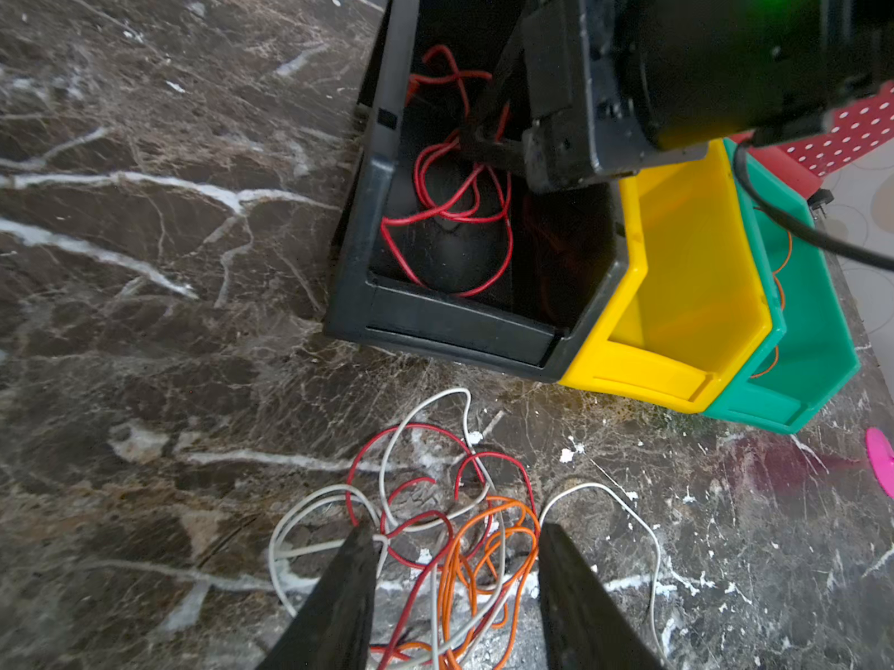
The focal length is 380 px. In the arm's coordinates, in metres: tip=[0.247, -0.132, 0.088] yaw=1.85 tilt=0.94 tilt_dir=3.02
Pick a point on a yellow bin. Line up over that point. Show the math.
Yellow bin: pixel (681, 326)
Where the gripper would land: (368, 525)
Gap right in the image ≈ 0.203 m
Gap up in the image ≈ 0.111 m
Image right, in the arm's axes = (cos(yaw), sin(yaw)) = (cos(1.85), sin(1.85)) = (-0.276, 0.961)
Image up, in the arm's axes = (-sin(yaw), cos(yaw)) = (-0.961, -0.276)
Move = gap right × image right + gap up × image up = 0.203 × (-0.276, 0.961) + 0.111 × (-0.961, -0.276) = (-0.163, 0.164) m
Goal = tip + move = (0.247, -0.132) + (-0.163, 0.164) = (0.084, 0.032) m
Distance to move = √((-0.163)² + 0.164²) = 0.231 m
Already lined up (within 0.02 m)? 0.231 ≥ 0.02, so no
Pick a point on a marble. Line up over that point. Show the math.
Marble: pixel (145, 401)
Where the gripper would land: (368, 525)
Gap right in the image ≈ -0.087 m
Gap up in the image ≈ 0.042 m
Image right, in the arm's axes = (cos(yaw), sin(yaw)) = (cos(1.85), sin(1.85)) = (-0.276, 0.961)
Image up, in the arm's axes = (-sin(yaw), cos(yaw)) = (-0.961, -0.276)
Move = gap right × image right + gap up × image up = -0.087 × (-0.276, 0.961) + 0.042 × (-0.961, -0.276) = (-0.016, -0.095) m
Goal = tip + move = (0.247, -0.132) + (-0.016, -0.095) = (0.231, -0.227) m
Distance to move = √((-0.016)² + (-0.095)²) = 0.096 m
Already lined up (within 0.02 m)? 0.096 ≥ 0.02, so no
